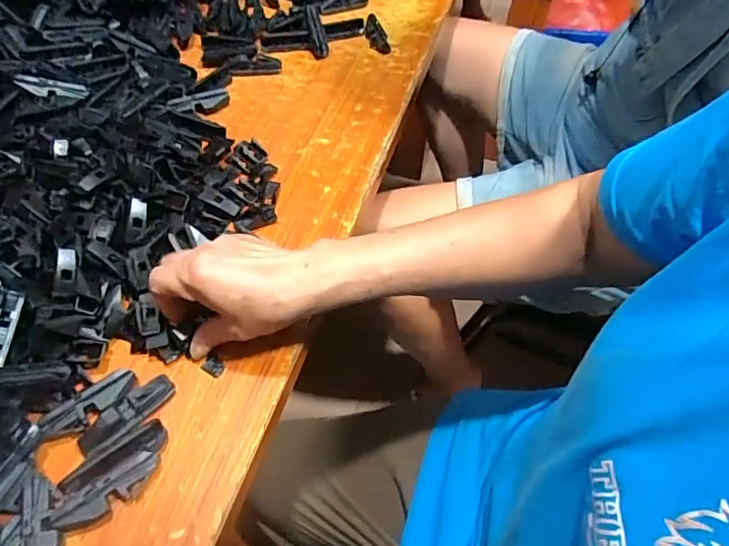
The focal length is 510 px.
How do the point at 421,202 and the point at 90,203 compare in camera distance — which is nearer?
the point at 90,203

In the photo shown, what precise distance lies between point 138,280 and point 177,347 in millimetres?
70

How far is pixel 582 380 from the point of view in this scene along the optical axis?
0.289 meters

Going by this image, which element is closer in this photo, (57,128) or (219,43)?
(57,128)

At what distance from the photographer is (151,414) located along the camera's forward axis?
383mm

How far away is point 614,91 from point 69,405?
61.6 centimetres

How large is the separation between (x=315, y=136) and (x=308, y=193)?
3.63 inches

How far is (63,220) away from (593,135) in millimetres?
591

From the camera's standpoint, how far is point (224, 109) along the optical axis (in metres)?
0.601

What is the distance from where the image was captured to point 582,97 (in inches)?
26.26

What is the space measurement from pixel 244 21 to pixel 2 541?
0.640 m

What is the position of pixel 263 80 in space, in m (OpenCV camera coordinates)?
(-0.128, -0.243, 0.645)

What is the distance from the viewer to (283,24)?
708mm

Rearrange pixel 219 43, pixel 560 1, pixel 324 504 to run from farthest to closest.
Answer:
pixel 560 1, pixel 219 43, pixel 324 504

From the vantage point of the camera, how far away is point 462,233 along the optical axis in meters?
0.379

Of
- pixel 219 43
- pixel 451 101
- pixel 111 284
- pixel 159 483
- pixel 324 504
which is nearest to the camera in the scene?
pixel 159 483

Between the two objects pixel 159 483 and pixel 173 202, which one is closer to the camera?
pixel 159 483

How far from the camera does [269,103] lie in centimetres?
62.2

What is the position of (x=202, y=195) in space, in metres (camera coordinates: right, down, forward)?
(-0.160, -0.076, 0.501)

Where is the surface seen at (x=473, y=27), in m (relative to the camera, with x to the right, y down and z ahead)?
(0.189, -0.429, 0.905)

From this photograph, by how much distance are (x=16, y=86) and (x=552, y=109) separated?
2.390ft

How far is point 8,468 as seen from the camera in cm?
33.8

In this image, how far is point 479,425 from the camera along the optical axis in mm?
502
